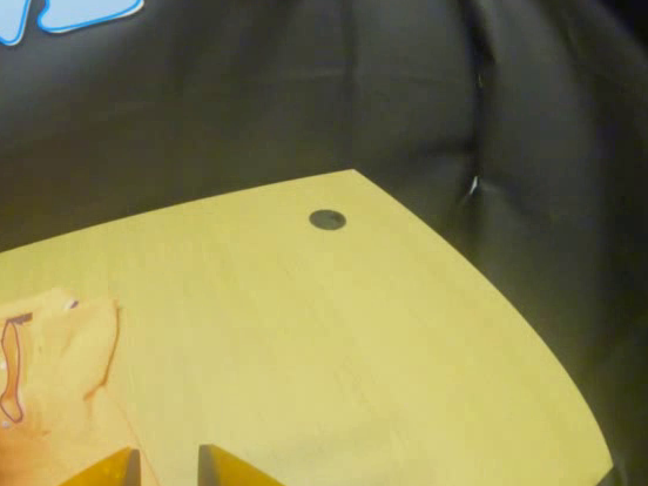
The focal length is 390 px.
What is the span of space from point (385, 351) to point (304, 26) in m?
0.587

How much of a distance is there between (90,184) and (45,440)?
0.479 m

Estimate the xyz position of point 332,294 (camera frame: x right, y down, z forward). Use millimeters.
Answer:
(12, 69, 463)

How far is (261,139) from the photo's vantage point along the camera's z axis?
655 millimetres

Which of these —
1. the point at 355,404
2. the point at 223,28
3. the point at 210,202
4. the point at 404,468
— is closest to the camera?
the point at 404,468

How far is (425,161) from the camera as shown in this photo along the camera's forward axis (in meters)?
0.815

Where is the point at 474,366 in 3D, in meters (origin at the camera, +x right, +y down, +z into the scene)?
(0.178, 0.137, 0.374)

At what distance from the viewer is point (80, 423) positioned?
0.828 feet

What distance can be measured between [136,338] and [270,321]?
6.11 inches

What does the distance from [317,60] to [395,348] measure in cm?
54.1

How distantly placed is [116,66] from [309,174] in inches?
16.40

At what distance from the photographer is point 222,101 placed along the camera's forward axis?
584 millimetres

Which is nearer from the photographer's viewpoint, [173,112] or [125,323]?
[125,323]

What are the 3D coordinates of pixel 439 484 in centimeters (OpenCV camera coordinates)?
(12.7, 21.6, 25.6)

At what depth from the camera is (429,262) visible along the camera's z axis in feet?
1.742

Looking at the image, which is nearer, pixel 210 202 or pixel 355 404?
pixel 355 404

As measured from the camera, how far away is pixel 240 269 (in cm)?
49.2

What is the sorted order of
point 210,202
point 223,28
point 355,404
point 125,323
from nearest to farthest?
point 355,404 → point 125,323 → point 223,28 → point 210,202

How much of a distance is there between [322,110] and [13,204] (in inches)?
23.24

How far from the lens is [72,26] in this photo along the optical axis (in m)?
0.395

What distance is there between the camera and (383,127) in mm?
738

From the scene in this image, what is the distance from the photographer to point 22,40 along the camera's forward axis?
0.364 metres

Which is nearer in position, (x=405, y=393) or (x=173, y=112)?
(x=405, y=393)
